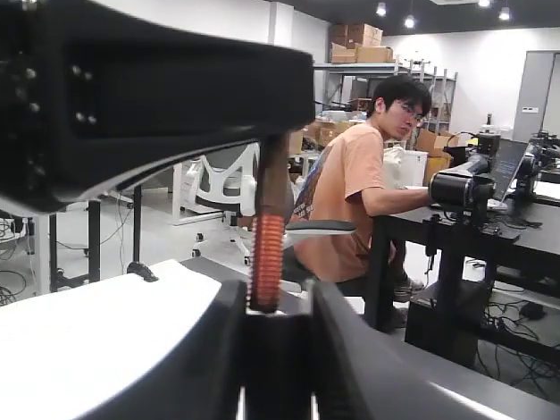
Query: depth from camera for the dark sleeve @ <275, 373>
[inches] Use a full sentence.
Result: The camera is separated from the dark sleeve @ <275, 373> by 4.0 in.
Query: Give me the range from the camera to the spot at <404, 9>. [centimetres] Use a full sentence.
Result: Looking through the camera, the spot at <404, 9> is about 537.0 cm away.
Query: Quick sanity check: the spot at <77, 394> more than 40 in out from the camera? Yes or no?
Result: No.
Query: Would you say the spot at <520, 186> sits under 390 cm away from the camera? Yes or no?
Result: Yes.
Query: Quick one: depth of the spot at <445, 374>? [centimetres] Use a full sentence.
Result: The range from the camera to the spot at <445, 374> is 56.3 cm.
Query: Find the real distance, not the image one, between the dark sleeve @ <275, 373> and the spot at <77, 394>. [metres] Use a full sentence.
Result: Measured in 3D, the distance from the dark sleeve @ <275, 373> to the spot at <77, 394> is 0.462 m.
